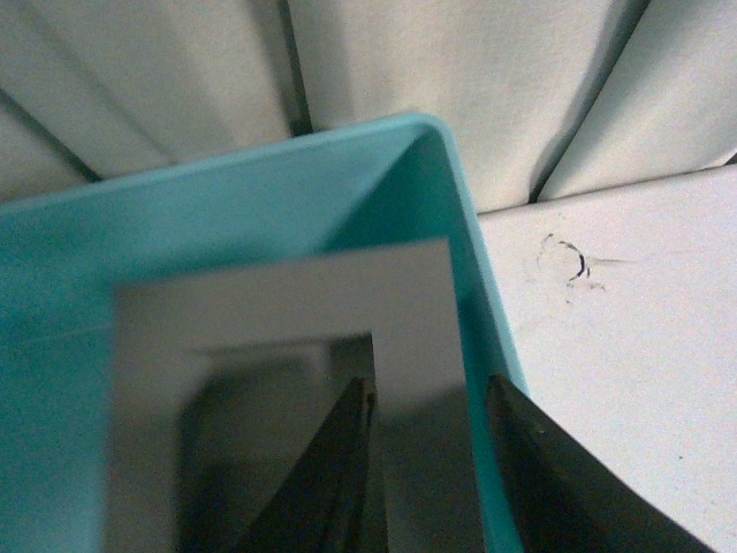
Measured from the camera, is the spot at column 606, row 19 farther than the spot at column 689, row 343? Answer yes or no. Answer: no
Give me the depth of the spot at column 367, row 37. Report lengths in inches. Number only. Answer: 5.1
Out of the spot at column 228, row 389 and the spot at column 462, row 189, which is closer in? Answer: spot at column 228, row 389
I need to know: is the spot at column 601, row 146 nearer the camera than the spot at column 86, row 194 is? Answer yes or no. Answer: no
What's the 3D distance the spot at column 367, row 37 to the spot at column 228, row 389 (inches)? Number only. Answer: 4.0
